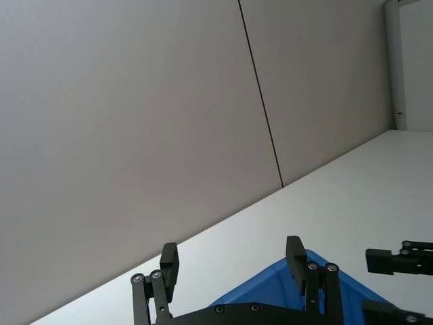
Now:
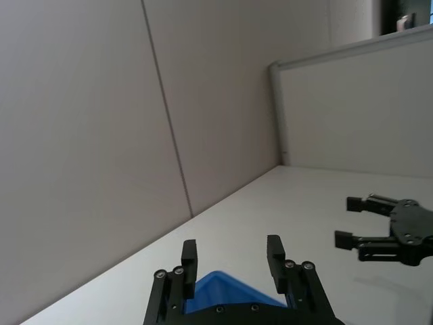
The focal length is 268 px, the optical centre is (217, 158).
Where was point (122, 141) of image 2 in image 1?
[209, 108]
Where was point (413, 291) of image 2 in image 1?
out of view
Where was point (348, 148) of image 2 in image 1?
out of view
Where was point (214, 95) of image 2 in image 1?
[309, 50]
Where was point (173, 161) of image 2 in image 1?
[262, 128]
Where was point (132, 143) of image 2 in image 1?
[219, 110]
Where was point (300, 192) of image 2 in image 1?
[419, 163]
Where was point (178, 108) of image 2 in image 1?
[267, 69]
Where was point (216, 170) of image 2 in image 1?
[311, 137]
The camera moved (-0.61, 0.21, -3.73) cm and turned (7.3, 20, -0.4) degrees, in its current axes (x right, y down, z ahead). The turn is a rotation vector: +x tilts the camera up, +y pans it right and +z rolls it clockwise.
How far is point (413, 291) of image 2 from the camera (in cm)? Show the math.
In image 1: out of view, so can't triangulate
Estimated depth ≈ 36.8 cm
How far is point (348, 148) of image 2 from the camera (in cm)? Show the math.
In image 1: out of view, so can't triangulate
Estimated depth ≈ 79.0 cm
